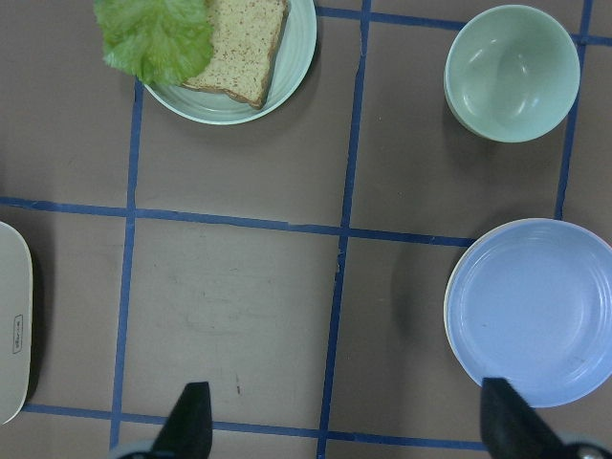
What is the true 3D distance from the surface at (526, 47) to the surface at (101, 444)? No need to be exact. -> The vector from the surface at (526, 47) to the surface at (101, 444) has a length of 65 cm.
Measure the surface at (467, 301) to the surface at (406, 230), straight line. No need to be exact. -> Straight-line distance, the surface at (467, 301) to the surface at (406, 230): 10 cm.
Compute the norm of the vector from the surface at (96, 436) to the surface at (257, 26). No need to be exact. -> The surface at (96, 436) and the surface at (257, 26) sit about 50 cm from each other.
Tell me how far into the scene the surface at (406, 230) sits, measured from the camera. No need to be exact. -> In camera coordinates, the surface at (406, 230) has a depth of 51 cm.
How far is the surface at (101, 444) from where the picture was taken? No need to be exact. -> The camera sees the surface at (101, 444) at a depth of 52 cm.
